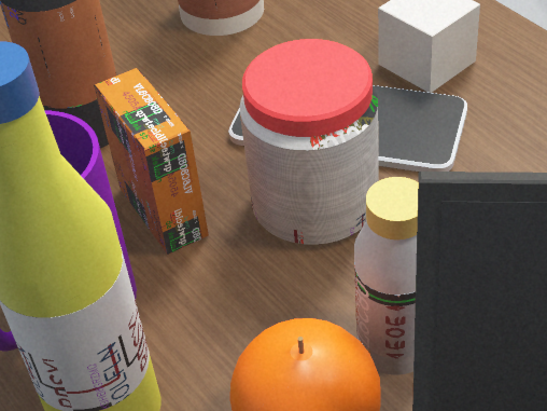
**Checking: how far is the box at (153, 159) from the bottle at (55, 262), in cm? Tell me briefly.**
15.3 centimetres or so.

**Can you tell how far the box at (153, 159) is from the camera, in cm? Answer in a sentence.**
It's 58.5 centimetres away.

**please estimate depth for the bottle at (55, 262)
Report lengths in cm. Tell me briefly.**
Estimated at 44.2 centimetres.

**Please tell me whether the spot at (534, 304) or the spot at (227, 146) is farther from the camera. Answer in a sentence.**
That would be the spot at (227, 146).

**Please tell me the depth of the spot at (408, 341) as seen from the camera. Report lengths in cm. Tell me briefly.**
About 54.3 centimetres from the camera.

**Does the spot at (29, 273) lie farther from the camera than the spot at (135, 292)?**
no

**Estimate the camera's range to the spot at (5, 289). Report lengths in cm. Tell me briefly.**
Approximately 45.4 centimetres.

